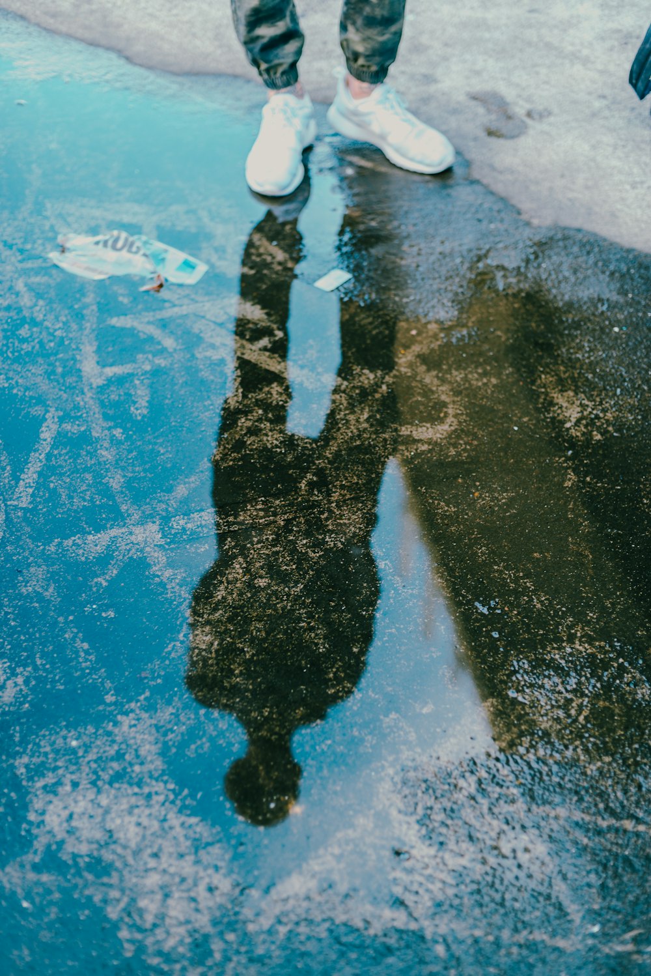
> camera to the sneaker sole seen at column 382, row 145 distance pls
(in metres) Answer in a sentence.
The depth is 1.91m.
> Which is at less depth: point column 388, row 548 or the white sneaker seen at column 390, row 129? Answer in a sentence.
Point column 388, row 548 is closer.
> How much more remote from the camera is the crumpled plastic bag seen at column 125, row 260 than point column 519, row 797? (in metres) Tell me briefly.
Roughly 0.58m farther from the camera.
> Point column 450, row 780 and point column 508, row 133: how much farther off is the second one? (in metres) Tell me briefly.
About 0.91m.
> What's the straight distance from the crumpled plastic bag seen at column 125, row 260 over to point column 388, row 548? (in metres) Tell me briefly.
Roughly 0.77m in a straight line.
